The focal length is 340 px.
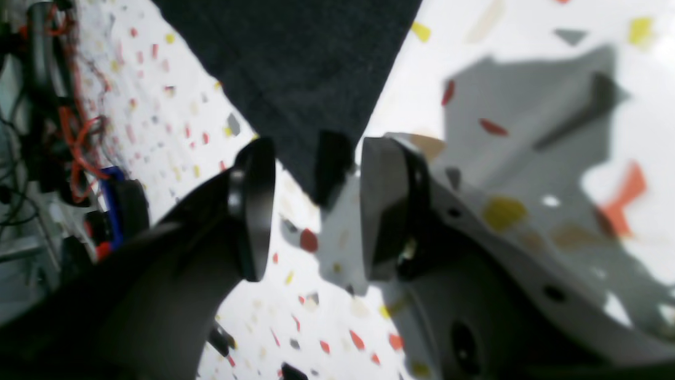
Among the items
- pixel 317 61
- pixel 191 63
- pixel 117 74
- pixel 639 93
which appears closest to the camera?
pixel 639 93

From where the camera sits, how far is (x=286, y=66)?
15.4 centimetres

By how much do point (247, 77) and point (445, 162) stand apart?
112mm

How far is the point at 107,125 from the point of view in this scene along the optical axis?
0.340m

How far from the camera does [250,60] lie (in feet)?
0.552

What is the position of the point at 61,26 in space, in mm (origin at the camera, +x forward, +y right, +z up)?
(337, -292, 173)

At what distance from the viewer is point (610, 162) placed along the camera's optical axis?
0.294 ft

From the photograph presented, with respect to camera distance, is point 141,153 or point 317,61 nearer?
point 317,61

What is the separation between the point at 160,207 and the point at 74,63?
0.713 feet

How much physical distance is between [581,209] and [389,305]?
81mm

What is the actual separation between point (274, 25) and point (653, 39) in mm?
134

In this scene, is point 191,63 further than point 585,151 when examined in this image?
Yes

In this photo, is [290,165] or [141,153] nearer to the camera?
[290,165]

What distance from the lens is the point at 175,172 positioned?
0.844 feet

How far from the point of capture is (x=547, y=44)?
0.301 feet

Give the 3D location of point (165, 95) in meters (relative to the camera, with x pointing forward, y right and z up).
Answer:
(0.238, -0.125, 0.068)

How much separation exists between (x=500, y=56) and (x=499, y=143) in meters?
0.026

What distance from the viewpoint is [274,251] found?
19.3 centimetres

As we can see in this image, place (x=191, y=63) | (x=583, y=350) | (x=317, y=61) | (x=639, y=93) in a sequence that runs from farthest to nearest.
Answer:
(x=191, y=63), (x=317, y=61), (x=639, y=93), (x=583, y=350)

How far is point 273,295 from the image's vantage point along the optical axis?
0.205 m

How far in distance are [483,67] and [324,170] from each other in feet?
0.254

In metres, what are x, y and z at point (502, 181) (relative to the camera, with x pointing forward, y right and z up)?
(0.108, 0.052, 0.003)

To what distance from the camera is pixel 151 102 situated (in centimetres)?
25.6
